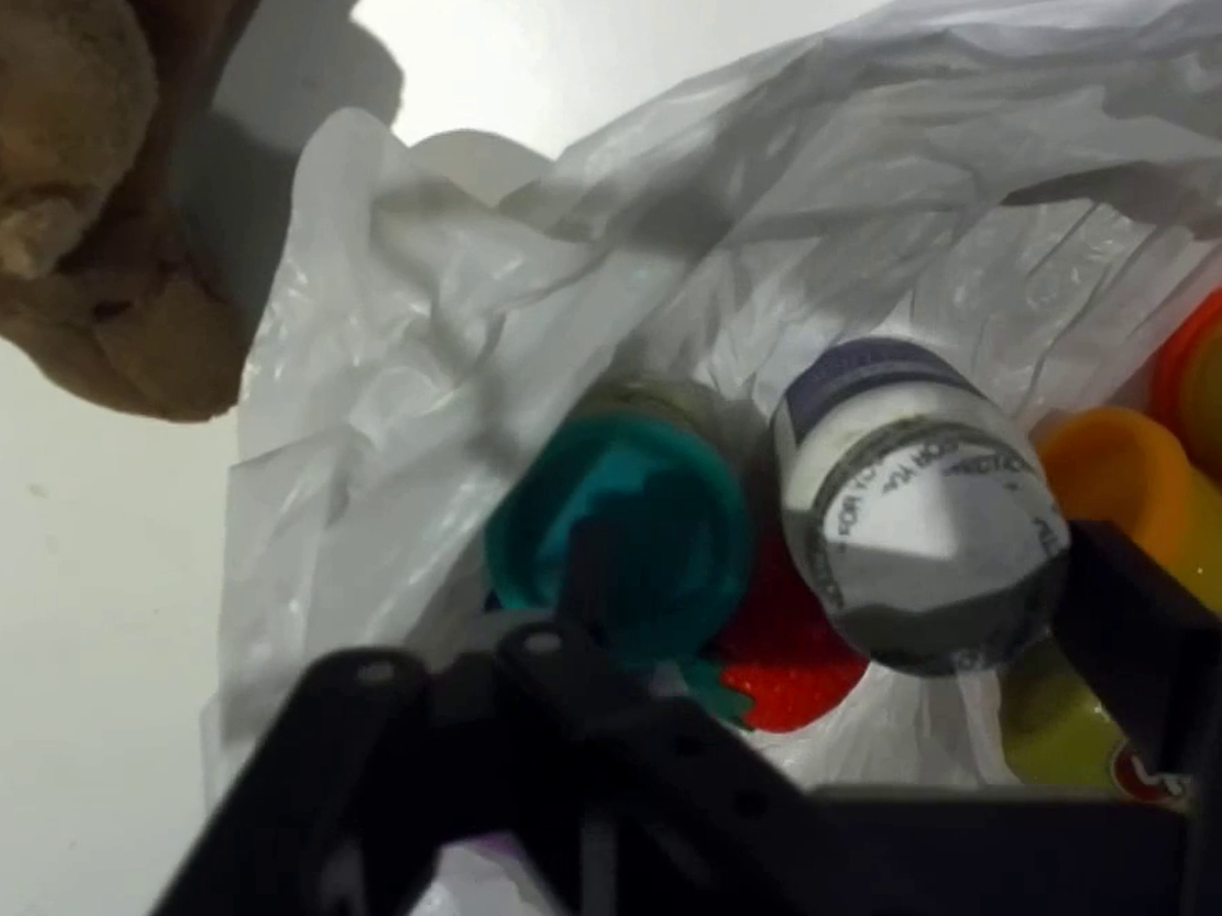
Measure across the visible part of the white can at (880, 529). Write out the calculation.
True size ≈ 4.0 cm
Endpoints: (806, 582), (1017, 434)
Size in the image = sqrt((1017 - 806)^2 + (582 - 434)^2) = 258 px
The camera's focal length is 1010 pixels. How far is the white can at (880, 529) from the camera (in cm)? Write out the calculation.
Depth = focal length * true size / size in the image = 1010 * 4.0 / 258 = 15.7 cm
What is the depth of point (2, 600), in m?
0.26
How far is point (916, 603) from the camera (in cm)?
15.1
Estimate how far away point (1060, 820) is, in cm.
9.3
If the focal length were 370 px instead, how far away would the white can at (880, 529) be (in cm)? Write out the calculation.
Depth = focal length * true size / size in the image = 370 * 4.0 / 258 = 5.7 cm
